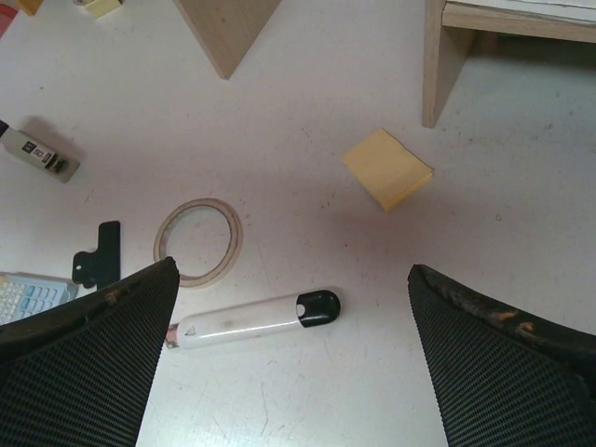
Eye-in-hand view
Pick the nearer of the table at pixel <307, 112> and the marker pen at pixel <251, 321>.
The marker pen
Which is closest to the camera between the spot at pixel <524, 353> and the spot at pixel <325, 332>?
The spot at pixel <524, 353>
what depth is the spot at pixel <39, 376> at
[m]
0.070 m
The spot at pixel <431, 394> is how far from the camera? [m]
0.264 m
